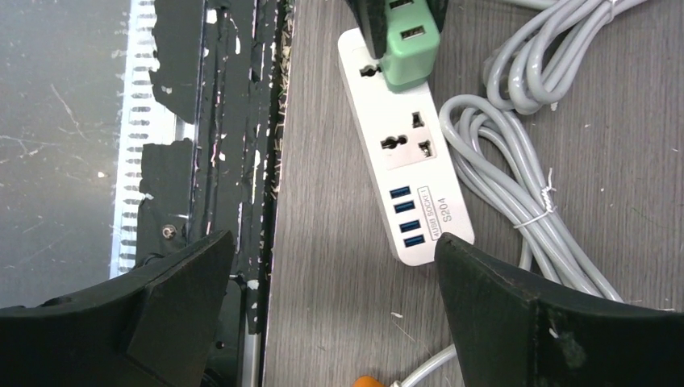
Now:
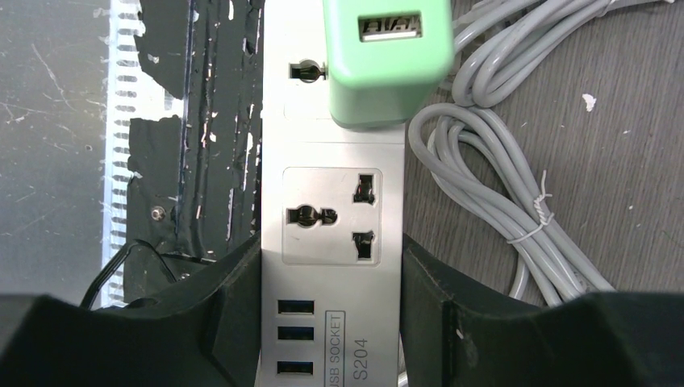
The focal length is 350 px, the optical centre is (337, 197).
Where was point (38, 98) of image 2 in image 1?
[53, 132]
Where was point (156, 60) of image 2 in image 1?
[169, 90]
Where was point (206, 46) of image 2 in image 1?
[215, 77]
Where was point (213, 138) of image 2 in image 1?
[222, 157]
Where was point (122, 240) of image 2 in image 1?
[131, 262]
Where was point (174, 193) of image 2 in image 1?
[185, 211]
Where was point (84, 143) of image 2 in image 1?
[96, 170]
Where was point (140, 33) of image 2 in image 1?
[155, 69]
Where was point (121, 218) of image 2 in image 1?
[131, 241]
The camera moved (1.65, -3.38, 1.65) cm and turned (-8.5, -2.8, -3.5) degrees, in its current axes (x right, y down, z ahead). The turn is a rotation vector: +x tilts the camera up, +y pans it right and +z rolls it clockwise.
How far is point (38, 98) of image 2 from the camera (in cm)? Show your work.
In image 1: (53, 132)
Lens distortion: small
With the camera's turn undone = (53, 132) rotated by (8.5, 2.8, 3.5) degrees = (75, 63)
Parallax in x = 75 - 38 = 37 px
Pixels from centre = 75 - 337 = -262 px
Depth = (focal length · move right - pixels from centre · move ahead) / parallax = (350 · 1.65 - (-262) · 1.65) / 37 = (577.5 - (-432.3)) / 37 = 1009.8 / 37 = 27.3 cm
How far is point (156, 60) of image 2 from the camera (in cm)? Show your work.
In image 1: (169, 90)
Lens distortion: small
With the camera's turn undone = (169, 90) rotated by (8.5, 2.8, 3.5) degrees = (189, 23)
Parallax in y = 23 - 60 = -37 px
Pixels from centre = 23 - 197 = -174 px
Depth = (focal length · move down - pixels from centre · move ahead) / parallax = (350 · (-3.38) - (-174) · 1.65) / (-37) = (-1183 - (-287.1)) / (-37) = -895.9 / (-37) = 24.2 cm
